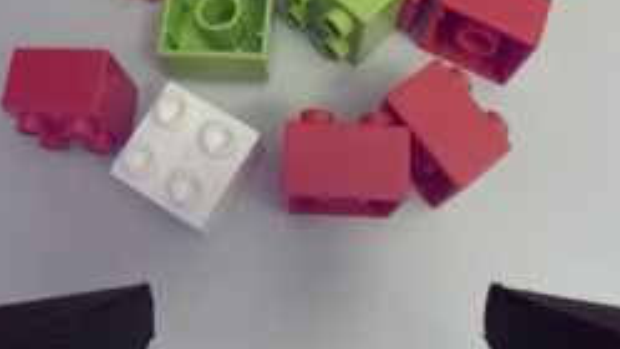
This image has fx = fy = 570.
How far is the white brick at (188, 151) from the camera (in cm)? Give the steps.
Real size ≈ 3.1 cm
Opposite edges: (156, 202), (216, 108)
Size in the image = √((216 − 156)² + (202 − 108)²) = 112 px
Distance from the camera = focal length × real size / size in the image = 570 × 3.1 / 112 = 15.8 cm
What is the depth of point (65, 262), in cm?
16.2
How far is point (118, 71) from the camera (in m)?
0.155
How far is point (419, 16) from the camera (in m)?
0.180
